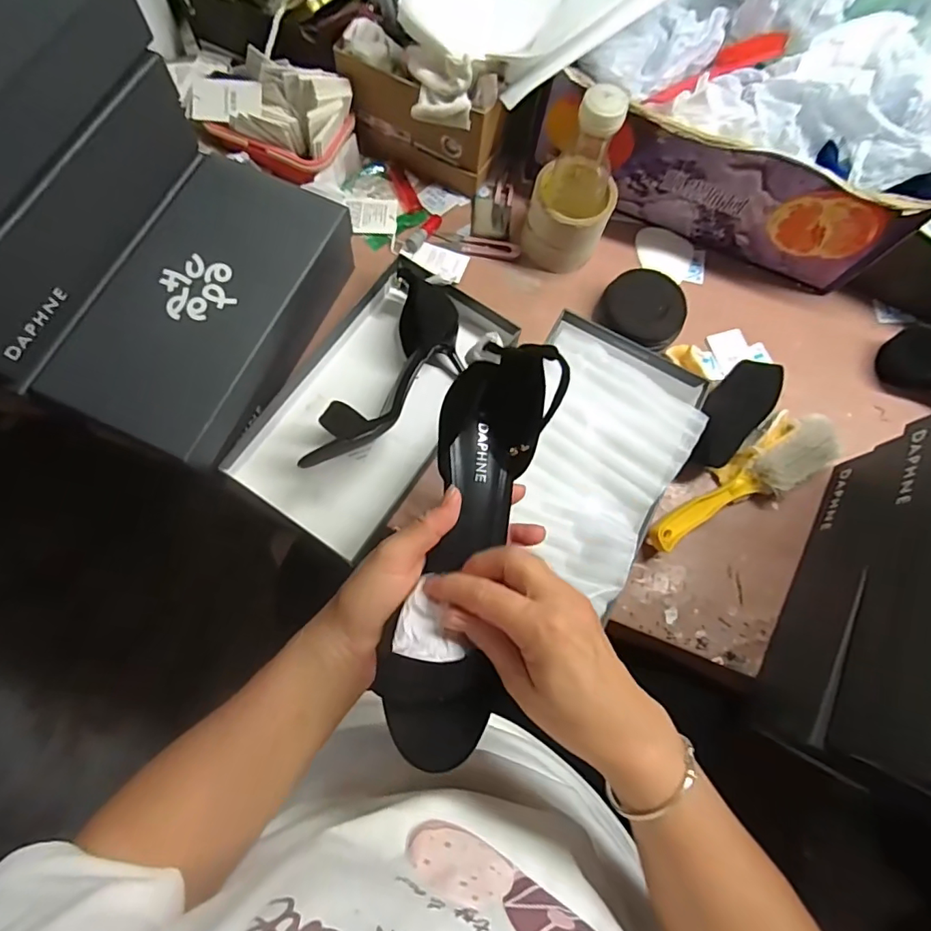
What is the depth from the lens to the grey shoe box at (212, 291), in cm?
52.9
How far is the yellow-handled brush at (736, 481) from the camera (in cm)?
53.8
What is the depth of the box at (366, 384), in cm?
54.9
